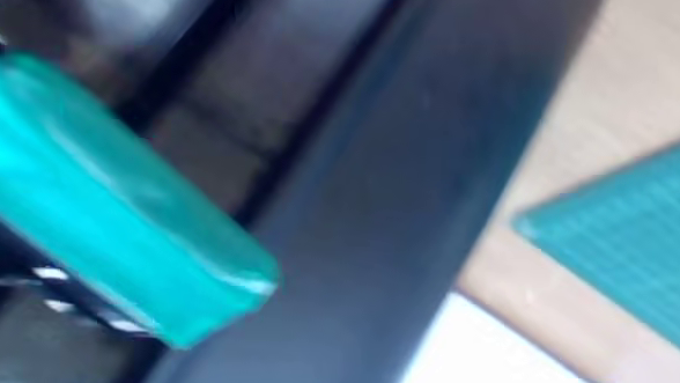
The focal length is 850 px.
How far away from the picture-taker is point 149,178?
15.1 cm

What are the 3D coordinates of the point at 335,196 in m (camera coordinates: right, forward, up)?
(-0.001, 0.211, -0.001)

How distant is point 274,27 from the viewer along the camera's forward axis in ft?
0.653

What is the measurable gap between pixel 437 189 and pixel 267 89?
6.4cm

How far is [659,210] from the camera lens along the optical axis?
452 mm

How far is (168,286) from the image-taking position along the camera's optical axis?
0.526ft

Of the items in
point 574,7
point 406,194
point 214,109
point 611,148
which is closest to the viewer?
point 214,109

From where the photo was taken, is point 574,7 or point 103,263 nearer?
point 103,263

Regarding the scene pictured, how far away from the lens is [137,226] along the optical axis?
15.2cm

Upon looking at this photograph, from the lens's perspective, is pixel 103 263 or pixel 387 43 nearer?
pixel 103 263

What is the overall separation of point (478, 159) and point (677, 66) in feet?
0.553

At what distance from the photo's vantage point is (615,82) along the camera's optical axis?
39.6cm

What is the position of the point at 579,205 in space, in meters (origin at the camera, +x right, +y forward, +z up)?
(0.140, 0.491, -0.008)

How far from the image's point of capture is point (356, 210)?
0.216 metres

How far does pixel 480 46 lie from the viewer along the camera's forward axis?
244 millimetres

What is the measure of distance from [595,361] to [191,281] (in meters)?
0.560

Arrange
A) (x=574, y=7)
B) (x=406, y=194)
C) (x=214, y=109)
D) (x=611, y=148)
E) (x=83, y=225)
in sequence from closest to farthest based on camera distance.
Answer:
(x=83, y=225) < (x=214, y=109) < (x=406, y=194) < (x=574, y=7) < (x=611, y=148)

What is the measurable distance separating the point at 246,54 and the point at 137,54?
2.7 cm

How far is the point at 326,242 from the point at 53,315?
6.5cm

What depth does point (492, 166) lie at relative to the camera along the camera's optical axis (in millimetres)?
254

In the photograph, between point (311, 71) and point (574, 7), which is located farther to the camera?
point (574, 7)

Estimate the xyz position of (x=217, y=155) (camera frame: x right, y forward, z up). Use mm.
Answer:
(-27, 188, 8)

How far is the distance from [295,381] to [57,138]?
0.091 metres
